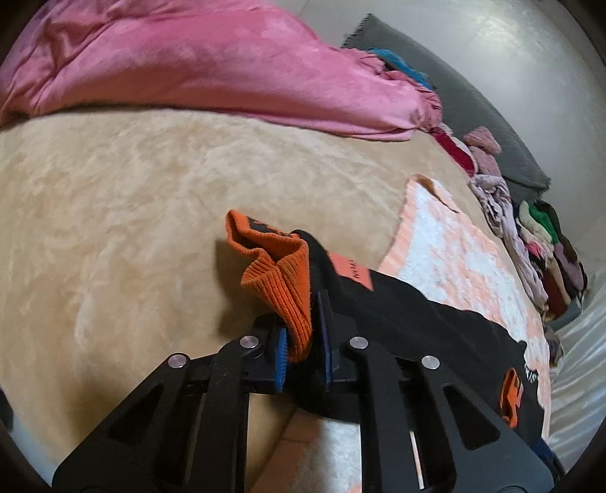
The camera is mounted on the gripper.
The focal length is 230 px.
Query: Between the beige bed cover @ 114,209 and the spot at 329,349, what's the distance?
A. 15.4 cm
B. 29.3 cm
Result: A. 15.4 cm
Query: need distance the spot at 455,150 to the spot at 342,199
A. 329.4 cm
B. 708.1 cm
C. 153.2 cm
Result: C. 153.2 cm
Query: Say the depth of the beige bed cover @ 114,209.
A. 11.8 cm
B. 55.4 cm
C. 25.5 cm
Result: A. 11.8 cm
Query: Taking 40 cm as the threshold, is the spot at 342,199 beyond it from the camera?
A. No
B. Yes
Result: A. No
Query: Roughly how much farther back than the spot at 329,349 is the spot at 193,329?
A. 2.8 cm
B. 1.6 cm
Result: A. 2.8 cm
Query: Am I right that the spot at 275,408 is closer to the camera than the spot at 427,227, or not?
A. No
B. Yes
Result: B. Yes
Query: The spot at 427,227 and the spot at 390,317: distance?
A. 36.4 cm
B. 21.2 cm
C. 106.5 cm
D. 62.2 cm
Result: B. 21.2 cm
